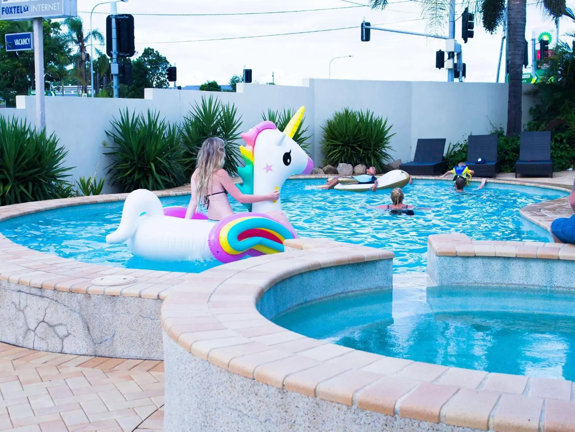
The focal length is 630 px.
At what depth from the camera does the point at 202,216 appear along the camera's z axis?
6.93 m

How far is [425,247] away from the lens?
321 inches

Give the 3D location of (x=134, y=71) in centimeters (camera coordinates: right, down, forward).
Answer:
(-1526, -1440, 6269)

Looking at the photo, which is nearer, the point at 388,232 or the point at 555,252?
the point at 555,252

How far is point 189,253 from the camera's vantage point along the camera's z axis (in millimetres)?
6090

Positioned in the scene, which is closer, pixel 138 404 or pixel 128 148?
pixel 138 404

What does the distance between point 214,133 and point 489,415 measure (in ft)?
44.8

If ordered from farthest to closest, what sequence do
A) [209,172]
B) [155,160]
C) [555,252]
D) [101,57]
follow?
[101,57] > [155,160] > [209,172] > [555,252]

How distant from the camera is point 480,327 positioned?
15.1 feet

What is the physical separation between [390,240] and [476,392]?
21.2 feet

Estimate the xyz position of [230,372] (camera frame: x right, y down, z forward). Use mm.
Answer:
(-227, 618, 2484)

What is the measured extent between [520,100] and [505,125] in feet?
4.79

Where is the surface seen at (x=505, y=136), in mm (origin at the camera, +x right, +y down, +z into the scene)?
(6727, -2464, 19391)

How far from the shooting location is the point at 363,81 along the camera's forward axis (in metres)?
19.3

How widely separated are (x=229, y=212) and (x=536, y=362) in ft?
11.9

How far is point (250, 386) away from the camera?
2.43 meters

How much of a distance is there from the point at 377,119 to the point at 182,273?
1402 centimetres

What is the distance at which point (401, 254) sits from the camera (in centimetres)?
777

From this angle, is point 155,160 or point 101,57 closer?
point 155,160

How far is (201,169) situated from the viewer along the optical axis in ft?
21.6

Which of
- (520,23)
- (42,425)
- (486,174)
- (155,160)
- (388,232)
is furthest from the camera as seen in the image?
(520,23)

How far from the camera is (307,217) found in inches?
422

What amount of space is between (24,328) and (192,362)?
2379 mm
